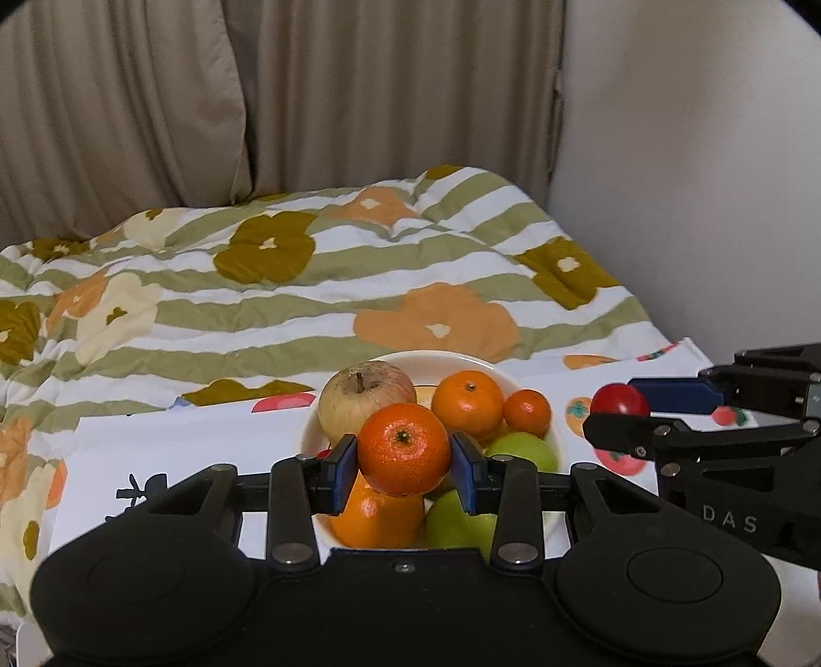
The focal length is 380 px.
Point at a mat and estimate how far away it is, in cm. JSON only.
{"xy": [179, 447], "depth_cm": 29.4}
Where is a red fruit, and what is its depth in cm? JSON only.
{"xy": [619, 400], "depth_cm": 16.0}
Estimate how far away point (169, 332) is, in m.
0.657
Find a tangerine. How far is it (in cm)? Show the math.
Pixel: (403, 449)
Endpoints: (401, 403), (406, 496)
Span in pixels = √((406 - 401)² + (496 - 403)²) = 93 px
True span ≈ 3.6 cm
Distance from the camera = focal length × true span / span in pixels = 380 × 3.6 / 93 = 14.7 cm
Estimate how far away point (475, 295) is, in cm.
72.3
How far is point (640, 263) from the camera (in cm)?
91.5
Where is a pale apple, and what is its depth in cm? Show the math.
Pixel: (359, 400)
Endpoints: (318, 419), (404, 372)
Span in pixels = √((404 - 318)² + (419 - 372)²) = 98 px
True span ≈ 7.0 cm
Distance from the camera = focal length × true span / span in pixels = 380 × 7.0 / 98 = 27.1 cm
